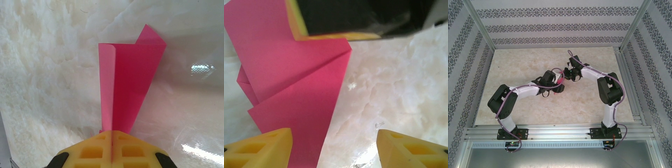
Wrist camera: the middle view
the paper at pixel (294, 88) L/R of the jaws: Left
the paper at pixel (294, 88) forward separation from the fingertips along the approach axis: 1.9 cm
